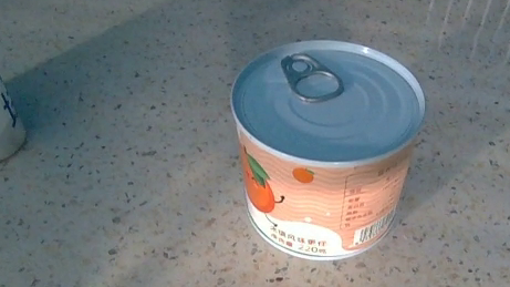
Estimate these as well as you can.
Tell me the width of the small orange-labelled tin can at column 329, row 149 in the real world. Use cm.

6 centimetres

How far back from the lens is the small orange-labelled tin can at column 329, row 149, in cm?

15 centimetres

